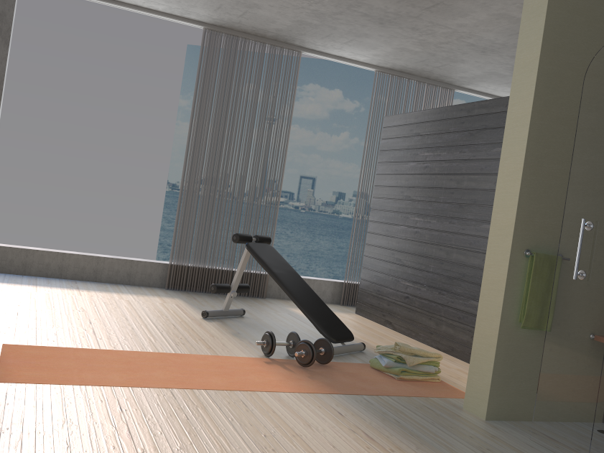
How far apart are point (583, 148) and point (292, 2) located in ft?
10.1

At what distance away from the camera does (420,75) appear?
7.37 metres

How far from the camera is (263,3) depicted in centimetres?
558

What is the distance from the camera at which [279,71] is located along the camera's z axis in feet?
22.4

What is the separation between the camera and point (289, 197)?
36.5 m

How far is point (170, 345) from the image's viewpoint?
13.7 feet

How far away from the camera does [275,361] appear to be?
13.8ft

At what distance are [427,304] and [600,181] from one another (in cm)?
278

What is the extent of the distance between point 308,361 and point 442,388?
89 centimetres

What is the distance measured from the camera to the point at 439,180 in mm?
5788

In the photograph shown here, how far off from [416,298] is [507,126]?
2494 millimetres

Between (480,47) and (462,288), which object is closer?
(462,288)

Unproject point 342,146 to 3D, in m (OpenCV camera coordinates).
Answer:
(2.27, -4.52, 36.08)

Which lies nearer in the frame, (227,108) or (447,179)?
(447,179)

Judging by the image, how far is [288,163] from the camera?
1436 inches

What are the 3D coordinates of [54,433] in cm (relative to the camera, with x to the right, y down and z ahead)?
(-96, 81, 247)

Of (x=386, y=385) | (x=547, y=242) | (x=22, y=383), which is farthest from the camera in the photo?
(x=386, y=385)

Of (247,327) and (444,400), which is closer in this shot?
(444,400)

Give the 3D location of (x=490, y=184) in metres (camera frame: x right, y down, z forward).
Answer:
(1.51, -0.33, 5.14)

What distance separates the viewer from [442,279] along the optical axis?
5.57 m

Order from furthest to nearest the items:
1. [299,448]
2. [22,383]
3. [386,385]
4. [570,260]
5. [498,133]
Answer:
1. [498,133]
2. [386,385]
3. [570,260]
4. [22,383]
5. [299,448]

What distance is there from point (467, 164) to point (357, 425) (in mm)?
2958

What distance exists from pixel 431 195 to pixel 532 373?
8.04ft
